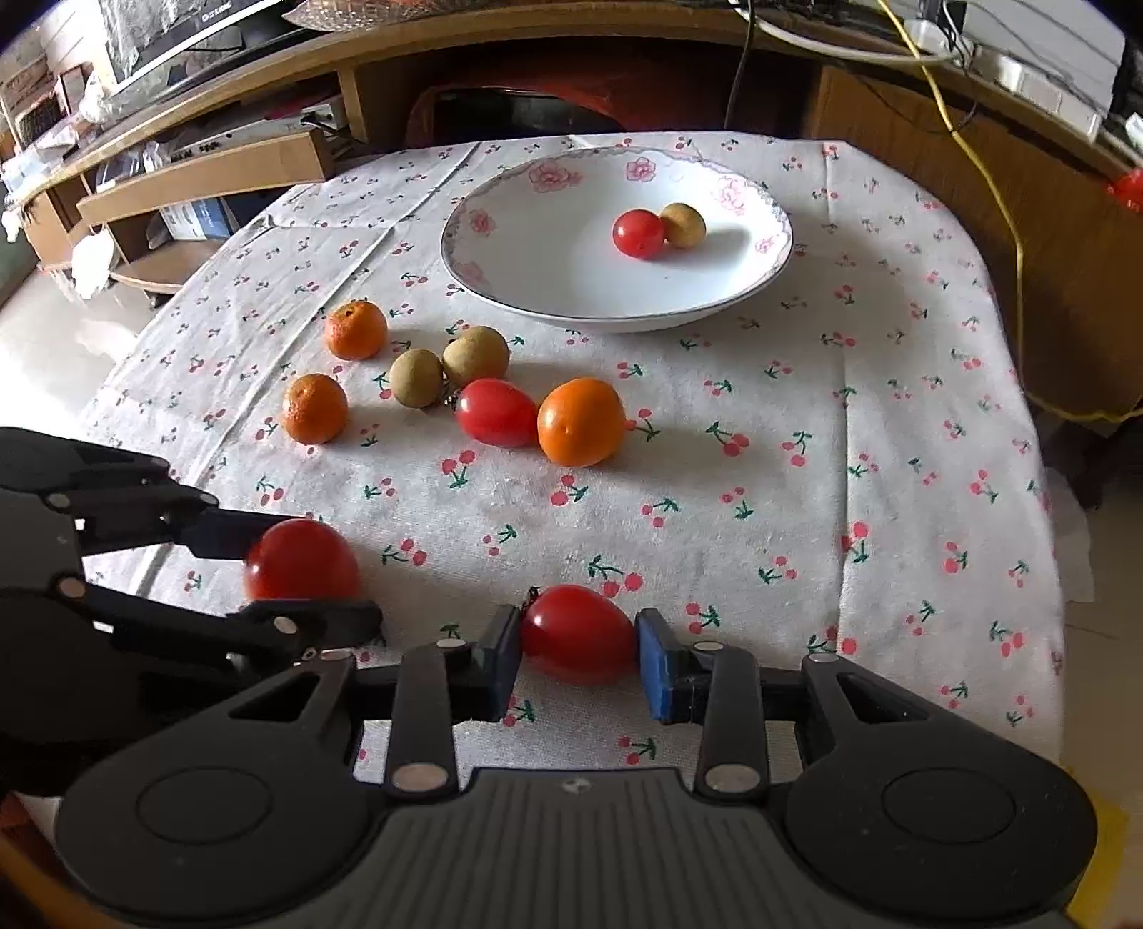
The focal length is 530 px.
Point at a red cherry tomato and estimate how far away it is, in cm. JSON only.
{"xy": [577, 637], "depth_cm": 13.2}
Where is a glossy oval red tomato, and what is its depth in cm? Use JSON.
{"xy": [493, 411], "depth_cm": 20.2}
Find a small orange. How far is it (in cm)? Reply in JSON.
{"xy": [355, 327], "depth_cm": 23.7}
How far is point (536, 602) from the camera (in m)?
0.141
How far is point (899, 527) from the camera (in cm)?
18.1
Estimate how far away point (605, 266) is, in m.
0.266
